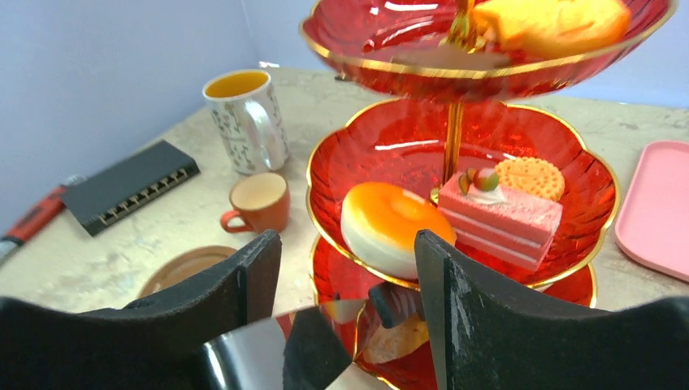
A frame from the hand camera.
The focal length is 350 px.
Prompt: A rangefinder aimed at the pastry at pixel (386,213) accidentally measured the mug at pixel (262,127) instead. Is the resulting reading for the pastry too high or too low?
Response: too high

Prompt: With one ping from a sonar on the camera, would it pick up the echo off the mug after the one off the pastry?
Response: yes

Prompt: If you crop this photo from the top edge downward, is the pastry the last of the two to be cut away, compared with the mug?
Response: yes

Prompt: Suppose you tipped the photo onto its side so its top edge faced right. Which of the pastry or the mug would sit nearer the left edge?
Response: the pastry

Prompt: Shove the mug away from the pastry: does it go left or right in this picture?
Response: left

Prompt: For an observer opposite the camera and looking at it, does the pastry appear to the left of the mug?
Response: yes

